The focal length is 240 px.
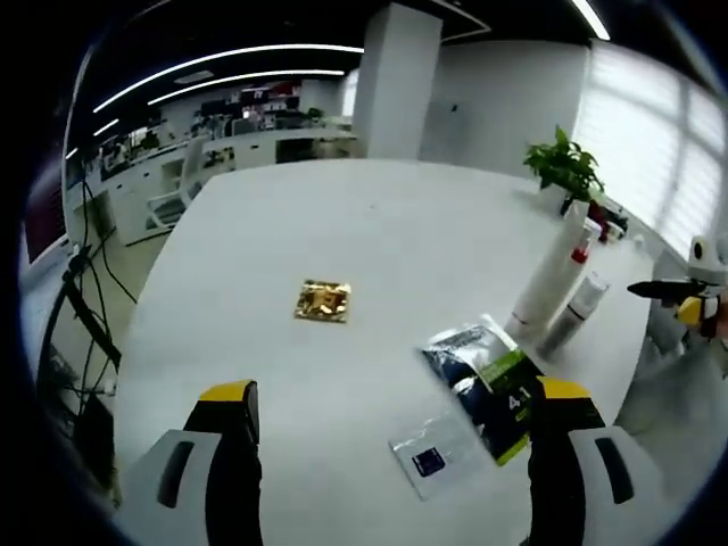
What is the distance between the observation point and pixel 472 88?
2186mm

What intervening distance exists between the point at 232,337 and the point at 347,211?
365 mm

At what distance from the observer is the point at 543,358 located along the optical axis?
0.821 ft

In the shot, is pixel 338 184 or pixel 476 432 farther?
pixel 338 184

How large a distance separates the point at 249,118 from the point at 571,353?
4.293 metres

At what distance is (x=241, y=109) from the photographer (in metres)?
2.993

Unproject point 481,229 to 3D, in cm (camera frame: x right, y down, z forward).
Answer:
(22.1, -12.1, 52.9)

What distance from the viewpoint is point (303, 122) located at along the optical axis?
2783 millimetres

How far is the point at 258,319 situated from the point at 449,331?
225 millimetres

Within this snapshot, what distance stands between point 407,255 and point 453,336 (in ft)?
0.555

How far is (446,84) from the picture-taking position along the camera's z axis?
96.98 inches

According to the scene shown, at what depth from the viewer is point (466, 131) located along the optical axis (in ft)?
8.315

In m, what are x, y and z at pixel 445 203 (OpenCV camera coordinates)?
(0.159, -0.215, 0.634)

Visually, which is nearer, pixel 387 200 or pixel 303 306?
pixel 303 306

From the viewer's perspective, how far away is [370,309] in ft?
0.945

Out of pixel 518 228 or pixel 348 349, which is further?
pixel 518 228

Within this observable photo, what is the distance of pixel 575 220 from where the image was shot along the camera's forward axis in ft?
0.568

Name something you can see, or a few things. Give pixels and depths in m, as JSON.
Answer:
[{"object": "green-and-black pouch", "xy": [487, 388], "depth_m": 0.213}, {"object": "shorter grey bottle", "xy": [575, 313], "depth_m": 0.201}]
